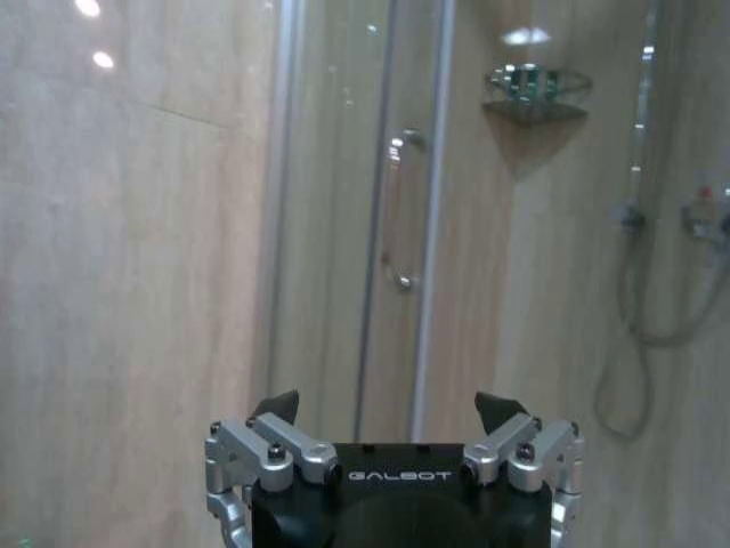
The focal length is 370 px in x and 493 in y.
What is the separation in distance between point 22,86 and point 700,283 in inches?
51.82

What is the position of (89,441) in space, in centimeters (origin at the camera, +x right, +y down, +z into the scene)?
(-50.1, 21.6, 65.1)

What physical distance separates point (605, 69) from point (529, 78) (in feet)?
0.625

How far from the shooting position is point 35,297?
591 millimetres

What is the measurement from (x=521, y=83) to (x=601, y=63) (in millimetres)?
206

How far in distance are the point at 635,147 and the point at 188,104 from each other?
1.040 m

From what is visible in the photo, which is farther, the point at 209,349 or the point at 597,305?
the point at 597,305

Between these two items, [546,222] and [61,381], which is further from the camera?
[546,222]

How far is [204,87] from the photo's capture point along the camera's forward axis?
69.8cm

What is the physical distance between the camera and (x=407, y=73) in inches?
17.79

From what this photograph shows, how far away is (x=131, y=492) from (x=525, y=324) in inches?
43.05

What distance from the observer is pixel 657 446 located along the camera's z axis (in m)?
0.871

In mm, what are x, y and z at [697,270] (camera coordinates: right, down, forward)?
(733, -15, 826)

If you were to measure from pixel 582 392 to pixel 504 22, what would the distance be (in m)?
0.852

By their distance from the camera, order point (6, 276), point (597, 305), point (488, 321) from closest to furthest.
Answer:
point (6, 276) → point (597, 305) → point (488, 321)

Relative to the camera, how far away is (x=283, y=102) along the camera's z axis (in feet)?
2.466

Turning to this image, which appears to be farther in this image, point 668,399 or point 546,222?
point 546,222

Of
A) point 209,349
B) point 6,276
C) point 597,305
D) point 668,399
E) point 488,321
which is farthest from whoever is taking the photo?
point 488,321

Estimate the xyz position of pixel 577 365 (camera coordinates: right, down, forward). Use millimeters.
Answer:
(587, 184, 1043)

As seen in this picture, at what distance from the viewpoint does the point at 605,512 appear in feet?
3.154

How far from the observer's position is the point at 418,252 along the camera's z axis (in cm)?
44.7

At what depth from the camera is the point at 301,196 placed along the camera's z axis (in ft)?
2.537

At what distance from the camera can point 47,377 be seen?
0.609 metres
